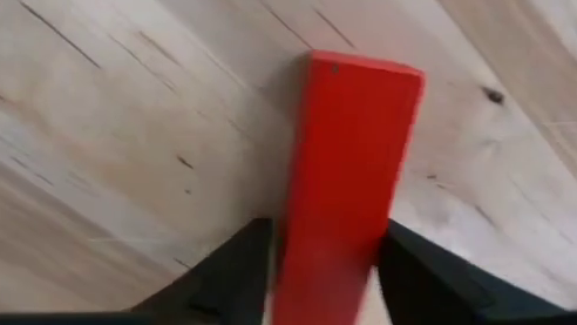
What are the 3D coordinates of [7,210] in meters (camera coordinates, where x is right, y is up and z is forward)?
(-0.071, -0.012, 0.095)

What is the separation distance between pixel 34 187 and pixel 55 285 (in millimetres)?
31

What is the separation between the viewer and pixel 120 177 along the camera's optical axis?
9.3 centimetres

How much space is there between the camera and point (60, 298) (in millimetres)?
107

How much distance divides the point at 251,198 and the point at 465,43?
63 mm

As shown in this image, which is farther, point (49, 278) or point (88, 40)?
point (49, 278)

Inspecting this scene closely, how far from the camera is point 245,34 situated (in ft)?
0.269

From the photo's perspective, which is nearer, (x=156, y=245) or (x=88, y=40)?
(x=88, y=40)

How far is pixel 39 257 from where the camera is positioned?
10.1 centimetres

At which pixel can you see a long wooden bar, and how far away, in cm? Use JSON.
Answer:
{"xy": [344, 191], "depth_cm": 8.5}

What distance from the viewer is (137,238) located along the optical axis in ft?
0.331

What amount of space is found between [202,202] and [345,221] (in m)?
0.037

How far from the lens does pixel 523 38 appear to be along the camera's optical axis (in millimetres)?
86

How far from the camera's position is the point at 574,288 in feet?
0.393

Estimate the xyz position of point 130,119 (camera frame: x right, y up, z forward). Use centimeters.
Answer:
(-3.6, 1.0, 8.8)

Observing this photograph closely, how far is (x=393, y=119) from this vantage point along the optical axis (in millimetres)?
78

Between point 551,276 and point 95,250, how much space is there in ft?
0.447
